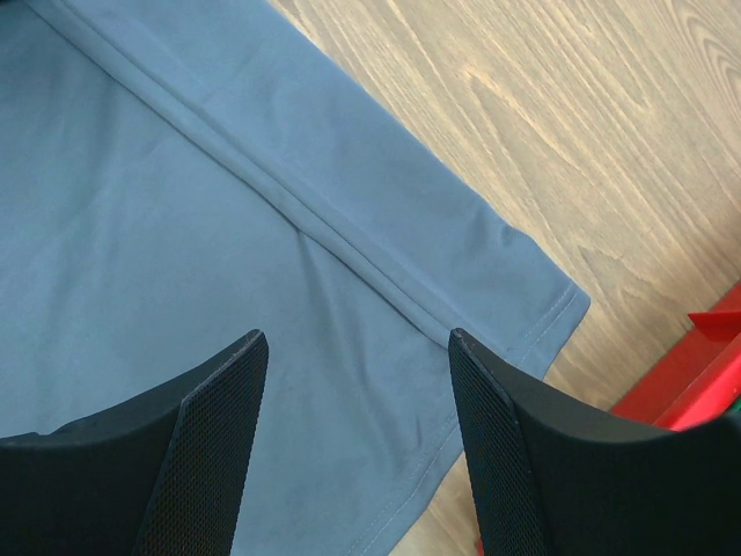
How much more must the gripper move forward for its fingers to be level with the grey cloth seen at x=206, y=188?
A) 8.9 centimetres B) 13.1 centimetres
B) 13.1 centimetres
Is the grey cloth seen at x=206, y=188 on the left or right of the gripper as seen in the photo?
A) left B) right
A) left
